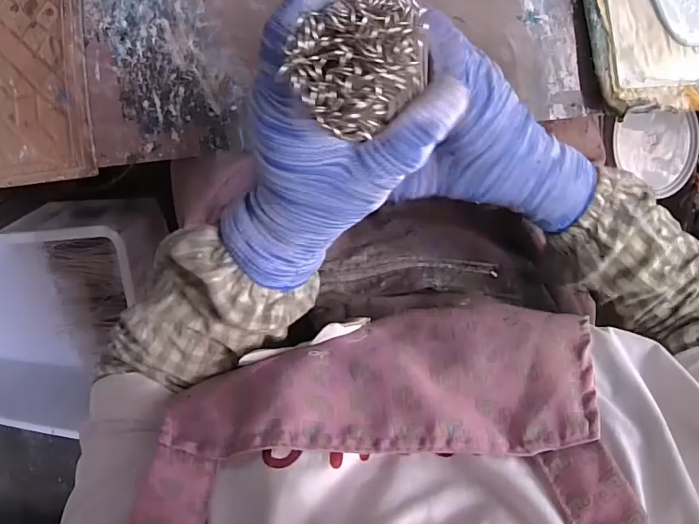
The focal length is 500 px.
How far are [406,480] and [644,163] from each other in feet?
2.398

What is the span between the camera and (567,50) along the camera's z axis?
39.2cm

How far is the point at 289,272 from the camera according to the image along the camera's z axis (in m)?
0.280

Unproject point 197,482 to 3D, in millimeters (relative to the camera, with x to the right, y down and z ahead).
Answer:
(-73, 115, 230)

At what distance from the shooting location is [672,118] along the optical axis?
0.727 meters

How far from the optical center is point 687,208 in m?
0.848

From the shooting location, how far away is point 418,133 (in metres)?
0.213

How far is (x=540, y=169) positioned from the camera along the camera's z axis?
29.4 centimetres

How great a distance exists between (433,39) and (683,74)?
30.2 cm

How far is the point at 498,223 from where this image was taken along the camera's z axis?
0.486m

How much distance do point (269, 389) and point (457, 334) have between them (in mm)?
116

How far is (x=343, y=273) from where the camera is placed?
414mm

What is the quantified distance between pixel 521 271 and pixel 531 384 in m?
0.198

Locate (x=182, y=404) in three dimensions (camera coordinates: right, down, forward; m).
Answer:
(-0.099, 0.091, 0.288)

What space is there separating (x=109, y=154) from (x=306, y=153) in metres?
0.280

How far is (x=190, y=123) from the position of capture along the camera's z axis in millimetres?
407

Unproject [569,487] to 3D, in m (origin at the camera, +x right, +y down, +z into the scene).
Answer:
(0.105, 0.112, 0.207)

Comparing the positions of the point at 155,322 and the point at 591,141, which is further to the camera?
the point at 591,141

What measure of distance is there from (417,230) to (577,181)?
0.559 ft
